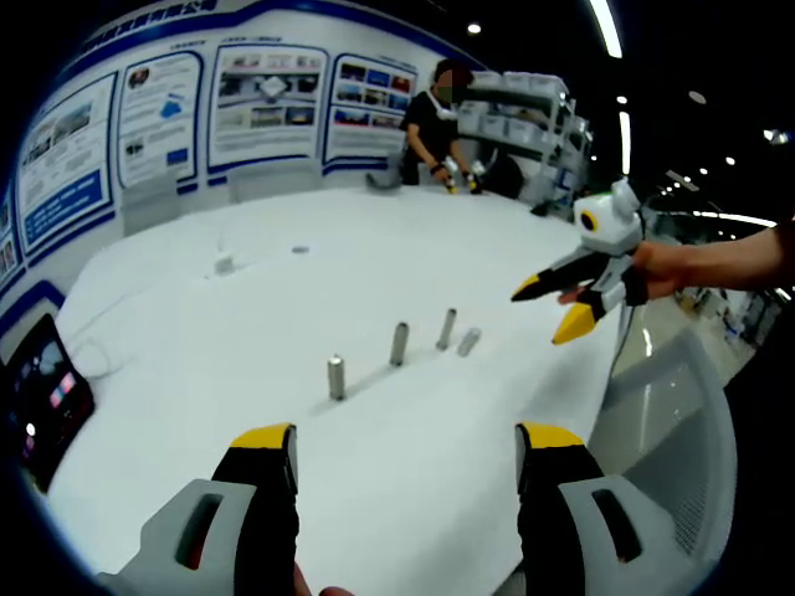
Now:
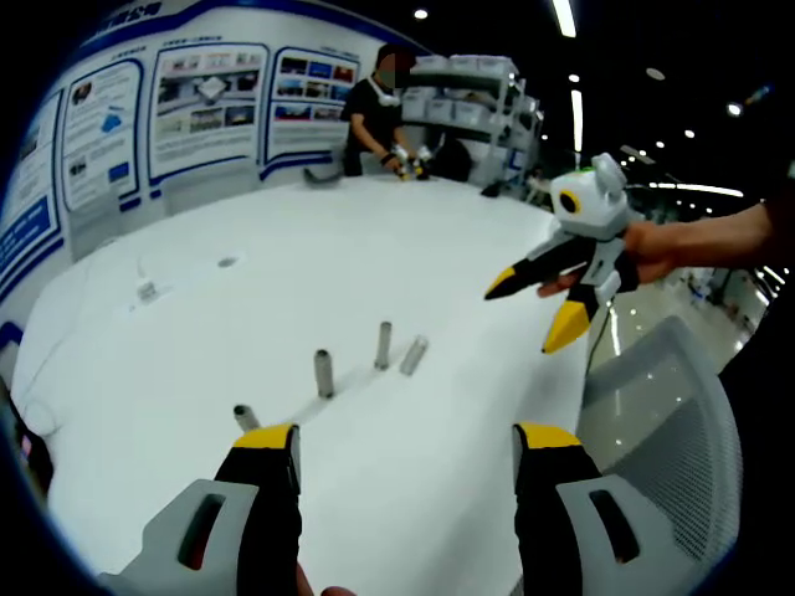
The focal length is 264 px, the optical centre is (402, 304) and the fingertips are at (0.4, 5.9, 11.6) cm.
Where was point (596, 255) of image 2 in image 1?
[608, 268]
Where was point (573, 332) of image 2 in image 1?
[579, 329]
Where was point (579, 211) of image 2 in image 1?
[596, 230]
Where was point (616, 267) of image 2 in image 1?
[623, 279]
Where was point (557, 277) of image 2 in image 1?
[576, 287]
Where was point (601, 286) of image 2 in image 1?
[607, 293]
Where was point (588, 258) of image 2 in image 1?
[602, 271]
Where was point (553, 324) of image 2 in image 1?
[563, 321]
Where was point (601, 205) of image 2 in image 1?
[615, 225]
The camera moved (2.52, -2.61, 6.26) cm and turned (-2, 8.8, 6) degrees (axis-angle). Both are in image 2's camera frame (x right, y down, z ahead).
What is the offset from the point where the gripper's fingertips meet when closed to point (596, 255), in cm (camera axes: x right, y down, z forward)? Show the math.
Match in image 1: (608, 268)
Lens distortion: too large to triangulate
Depth ≈ 19.3 cm
Right of the camera ≈ 18.0 cm
Down from the camera ≈ -4.6 cm
From the fingertips = (right, down, depth) − fingertips = (18.0, -4.6, 19.3) − (0.4, 5.9, 11.6) = (17.6, -10.5, 7.7) cm
Would closing now pinch that exact spot? no
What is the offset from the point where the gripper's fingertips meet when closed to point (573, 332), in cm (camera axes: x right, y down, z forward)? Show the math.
Match in image 1: (579, 329)
Lens distortion: too large to triangulate
Depth ≈ 17.5 cm
Right of the camera ≈ 13.4 cm
Down from the camera ≈ 2.2 cm
From the fingertips = (right, down, depth) − fingertips = (13.4, 2.2, 17.5) − (0.4, 5.9, 11.6) = (13.0, -3.7, 5.9) cm
Would closing now pinch that exact spot? no
